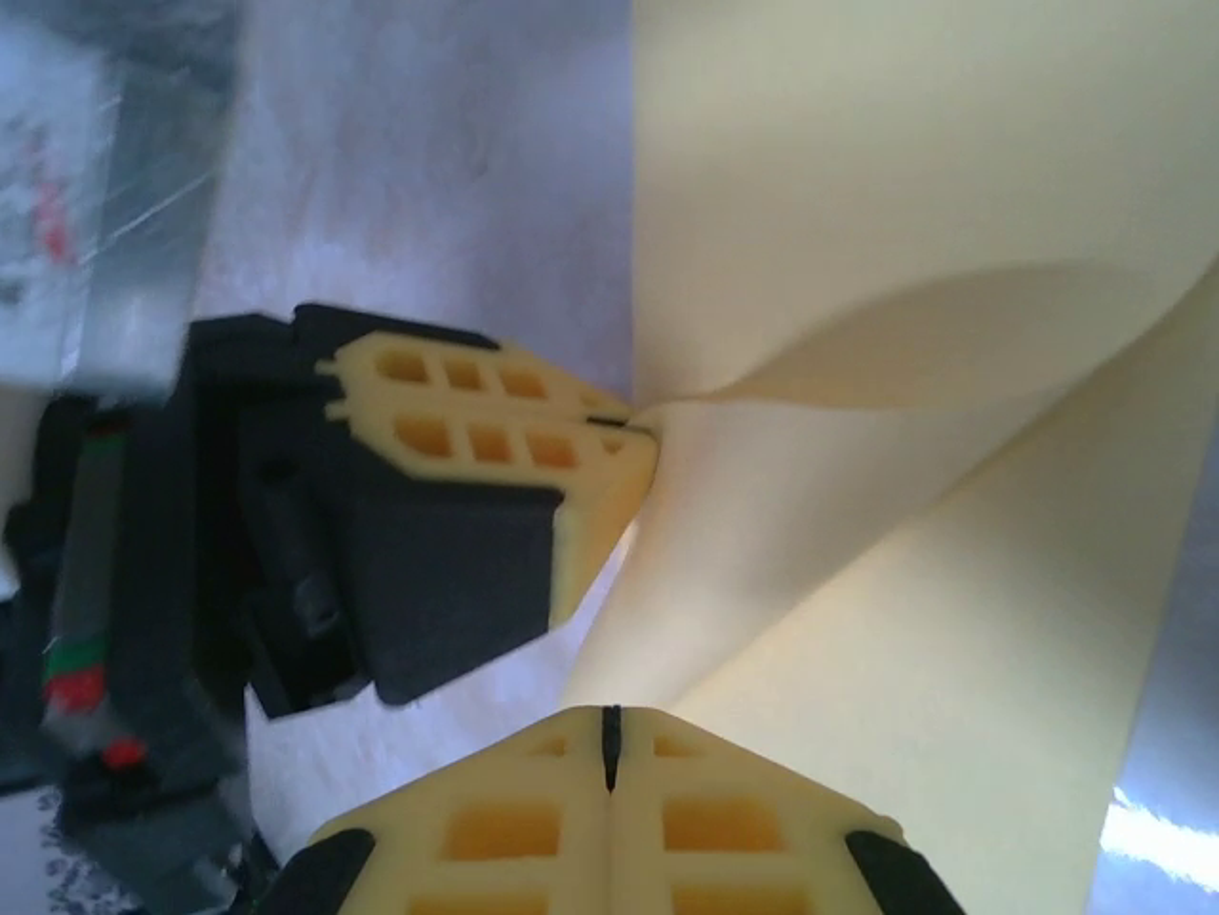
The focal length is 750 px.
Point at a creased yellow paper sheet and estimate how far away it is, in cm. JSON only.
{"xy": [928, 220], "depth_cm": 11.0}
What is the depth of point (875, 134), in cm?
11.4
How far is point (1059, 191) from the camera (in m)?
0.10
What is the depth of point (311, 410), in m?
0.12
